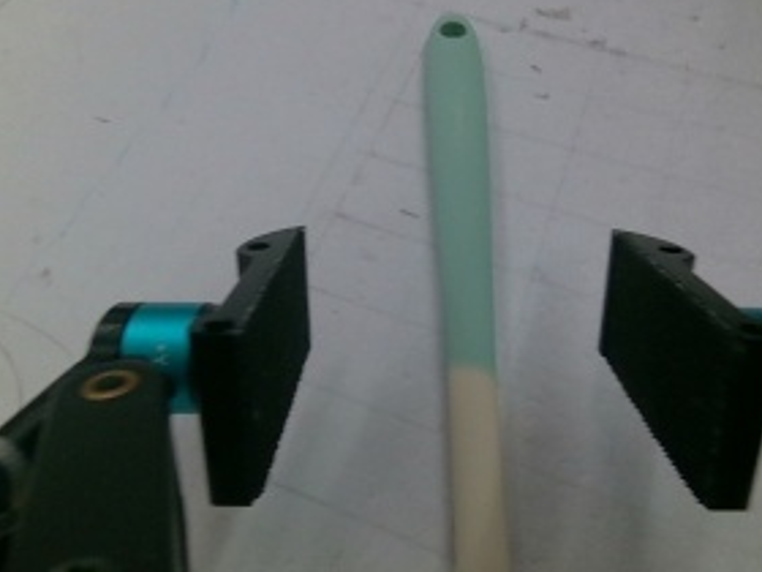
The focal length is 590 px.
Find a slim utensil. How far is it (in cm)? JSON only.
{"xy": [458, 192], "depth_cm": 13.5}
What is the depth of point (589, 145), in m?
0.15
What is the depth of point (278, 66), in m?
0.17
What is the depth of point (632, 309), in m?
0.09
